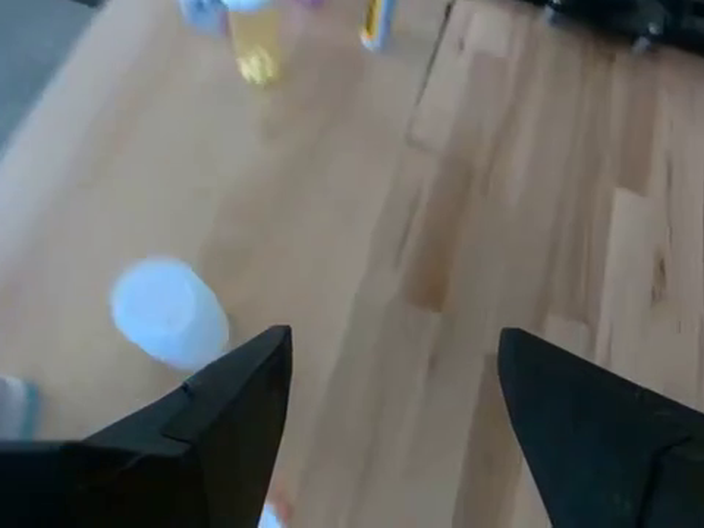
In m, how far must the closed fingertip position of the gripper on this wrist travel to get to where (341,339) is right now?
0.121

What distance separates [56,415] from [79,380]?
17mm

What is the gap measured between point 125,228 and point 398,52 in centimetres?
18.9

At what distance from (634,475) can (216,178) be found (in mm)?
231

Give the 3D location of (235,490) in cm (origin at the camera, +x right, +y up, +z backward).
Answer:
(-1.7, -3.4, -7.0)

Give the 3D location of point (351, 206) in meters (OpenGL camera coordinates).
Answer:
(0.000, 0.031, -0.253)

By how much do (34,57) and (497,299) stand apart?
1.628 meters

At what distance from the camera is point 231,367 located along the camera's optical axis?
8.2cm

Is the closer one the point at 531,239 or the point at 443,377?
the point at 443,377

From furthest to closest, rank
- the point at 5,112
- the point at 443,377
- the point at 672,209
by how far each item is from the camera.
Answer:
the point at 5,112
the point at 672,209
the point at 443,377

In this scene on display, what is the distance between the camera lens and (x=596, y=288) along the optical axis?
40.9 centimetres

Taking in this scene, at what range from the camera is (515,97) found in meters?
0.475

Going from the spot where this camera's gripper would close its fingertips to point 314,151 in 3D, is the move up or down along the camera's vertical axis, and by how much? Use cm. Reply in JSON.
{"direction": "up", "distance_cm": 8.2}

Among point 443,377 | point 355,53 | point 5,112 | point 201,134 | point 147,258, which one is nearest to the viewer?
point 147,258

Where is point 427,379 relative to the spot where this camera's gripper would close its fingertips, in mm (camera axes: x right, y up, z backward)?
(47, -70, -262)

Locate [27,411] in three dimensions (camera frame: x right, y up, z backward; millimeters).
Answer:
(-135, -61, -197)

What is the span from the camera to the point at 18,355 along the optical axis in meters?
0.214

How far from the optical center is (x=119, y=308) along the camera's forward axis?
0.541 ft

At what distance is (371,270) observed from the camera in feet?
1.311

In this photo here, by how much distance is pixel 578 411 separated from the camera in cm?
7.4

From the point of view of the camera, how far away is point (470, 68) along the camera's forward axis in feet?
1.587

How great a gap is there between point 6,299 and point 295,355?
0.137 m

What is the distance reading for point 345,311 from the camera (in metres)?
0.233

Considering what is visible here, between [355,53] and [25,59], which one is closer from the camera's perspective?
[355,53]

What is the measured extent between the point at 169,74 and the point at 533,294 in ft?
1.048

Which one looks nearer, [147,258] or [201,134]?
[147,258]

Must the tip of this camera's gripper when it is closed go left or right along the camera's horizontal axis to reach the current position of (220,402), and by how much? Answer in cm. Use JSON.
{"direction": "left", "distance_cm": 3.1}
